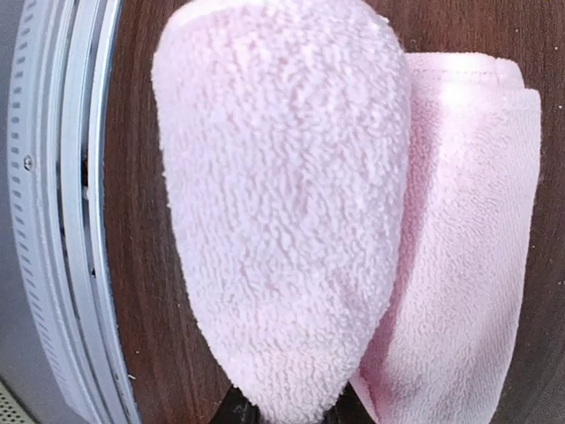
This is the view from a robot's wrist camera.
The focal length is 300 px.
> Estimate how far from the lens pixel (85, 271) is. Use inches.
6.1
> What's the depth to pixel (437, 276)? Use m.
0.089
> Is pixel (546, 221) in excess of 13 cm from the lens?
nope
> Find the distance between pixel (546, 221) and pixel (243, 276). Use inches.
4.3
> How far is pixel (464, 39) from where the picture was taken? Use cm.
7.8
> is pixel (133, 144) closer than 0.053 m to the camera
nope
